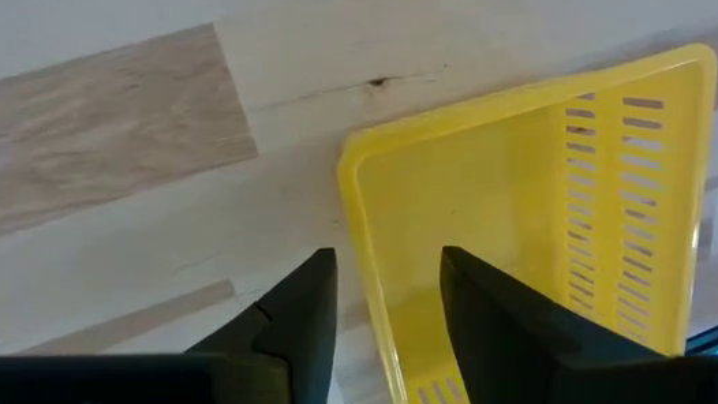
Aligning the TCP with the yellow basket located at 535,201 requires a shift to the right.
The fingertips would come level with the yellow basket located at 535,201 after a forward move of 87 mm.
